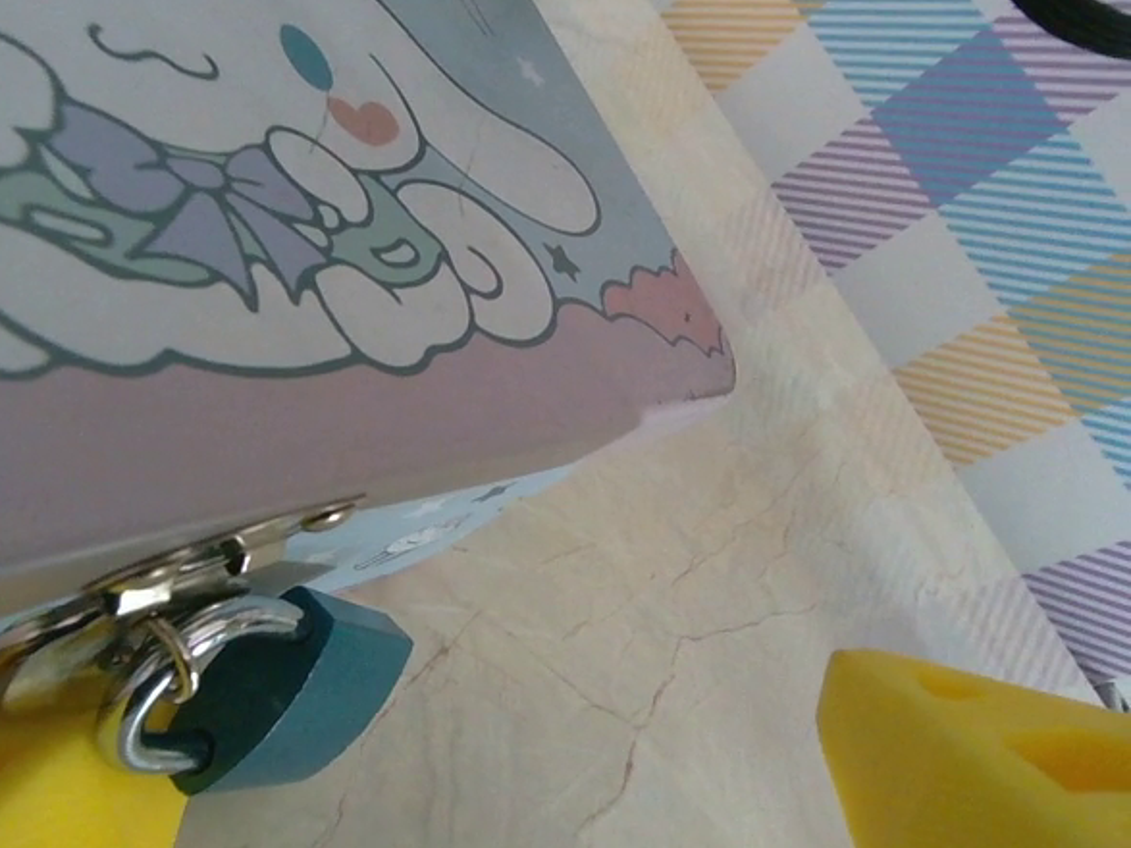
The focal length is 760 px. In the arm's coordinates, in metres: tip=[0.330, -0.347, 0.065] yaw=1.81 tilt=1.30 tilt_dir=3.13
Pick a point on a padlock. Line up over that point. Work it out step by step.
Padlock: at (286, 704)
Going straight down, the gripper lands at: (311, 780)
Gap right in the image ≈ -0.024 m
Gap up in the image ≈ -0.005 m (measured in the arm's xy plane; from this camera angle, the point appears above the landing spot)
Image right, in the arm's axes = (cos(yaw), sin(yaw)) = (cos(1.81), sin(1.81)) = (-0.237, 0.972)
Image up, in the arm's axes = (-sin(yaw), cos(yaw)) = (-0.972, -0.237)
Move = gap right × image right + gap up × image up = -0.024 × (-0.237, 0.972) + (-0.005) × (-0.972, -0.237) = (0.011, -0.022) m
Target = tip + move = (0.330, -0.347) + (0.011, -0.022) = (0.341, -0.369) m
Distance to move = √(0.011² + (-0.022)²) = 0.025 m
Lined up before the move (within 0.02 m)? 0.025 ≥ 0.02, so no
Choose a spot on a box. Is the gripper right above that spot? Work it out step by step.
Box: at (286, 386)
Going straight down, the gripper lands at: (311, 780)
Gap right in the image ≈ -0.047 m
Gap up in the image ≈ 0.002 m
Image right, in the arm's axes = (cos(yaw), sin(yaw)) = (cos(1.81), sin(1.81)) = (-0.237, 0.972)
Image up, in the arm's axes = (-sin(yaw), cos(yaw)) = (-0.972, -0.237)
Move = gap right × image right + gap up × image up = -0.047 × (-0.237, 0.972) + 0.002 × (-0.972, -0.237) = (0.009, -0.046) m
Target = tip + move = (0.330, -0.347) + (0.009, -0.046) = (0.339, -0.393) m
Distance to move = √(0.009² + (-0.046)²) = 0.047 m
Lined up (within 0.02 m)? 0.047 ≥ 0.02, so no
